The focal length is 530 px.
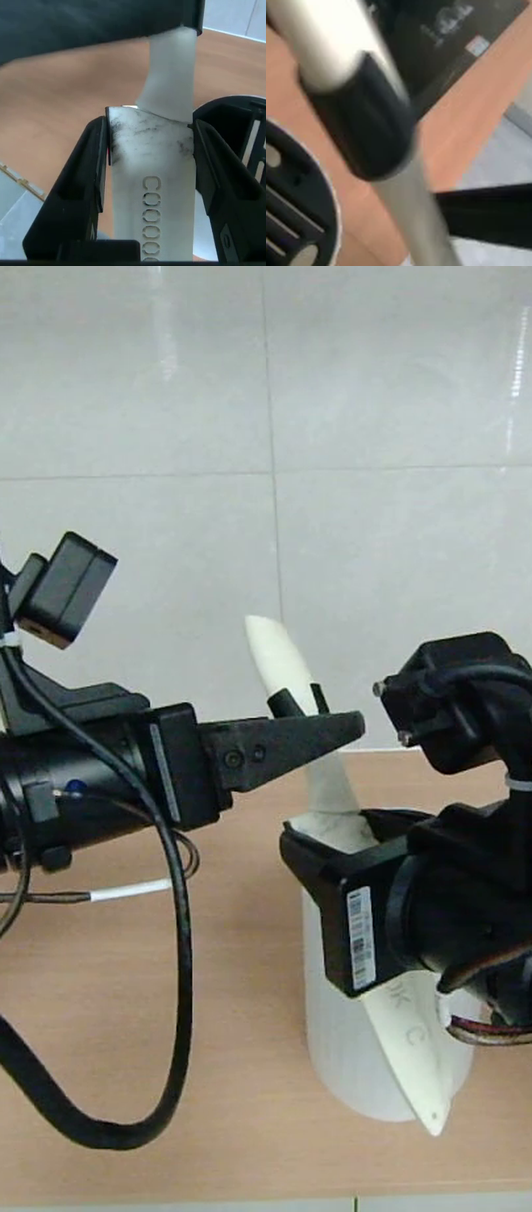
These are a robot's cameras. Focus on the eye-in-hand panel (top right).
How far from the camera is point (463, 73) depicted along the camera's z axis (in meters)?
0.896

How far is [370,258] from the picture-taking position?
0.548m

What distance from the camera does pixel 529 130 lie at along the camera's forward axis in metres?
2.393

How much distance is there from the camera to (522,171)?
2.254 m

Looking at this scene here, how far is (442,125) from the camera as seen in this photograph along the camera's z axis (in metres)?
0.773

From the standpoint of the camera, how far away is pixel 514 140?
2352mm

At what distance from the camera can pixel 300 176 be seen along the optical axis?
30.4 centimetres

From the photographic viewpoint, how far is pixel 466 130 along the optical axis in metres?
0.800

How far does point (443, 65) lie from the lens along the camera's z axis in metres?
0.884
